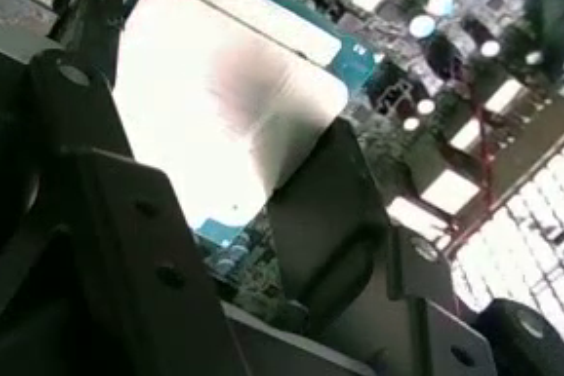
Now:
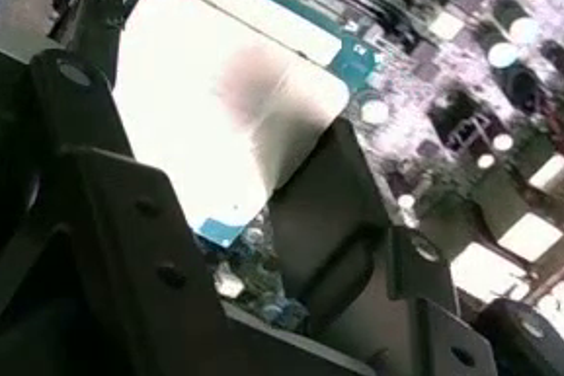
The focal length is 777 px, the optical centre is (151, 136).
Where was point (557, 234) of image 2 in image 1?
[474, 190]
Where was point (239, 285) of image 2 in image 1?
hidden
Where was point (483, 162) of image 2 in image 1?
[408, 125]
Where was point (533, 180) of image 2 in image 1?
[455, 141]
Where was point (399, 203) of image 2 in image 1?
hidden
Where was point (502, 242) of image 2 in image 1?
[425, 197]
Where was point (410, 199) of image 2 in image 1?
hidden
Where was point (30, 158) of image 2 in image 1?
on the gripper
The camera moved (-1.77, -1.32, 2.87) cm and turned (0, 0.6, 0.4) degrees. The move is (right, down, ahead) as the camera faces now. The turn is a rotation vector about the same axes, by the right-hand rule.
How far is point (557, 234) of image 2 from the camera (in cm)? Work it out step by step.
In image 1: (474, 190)
Lens distortion: small
With the camera's turn undone = (474, 190) rotated by (0, -0.6, -0.4) degrees = (465, 188)
Disparity in x = 465 - 557 = -92 px
Pixels from centre = 465 - 151 = 314 px
Depth = (focal length * move right - pixels from centre * move ahead) / disparity = (777 * (-1.77) - 314 * 2.87) / (-92) = (-1375.29 - 901.18) / (-92) = -2276.47 / (-92) = 24.7 cm
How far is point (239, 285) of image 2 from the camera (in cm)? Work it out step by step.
In image 1: hidden, so can't triangulate
Depth ~ 26.9 cm
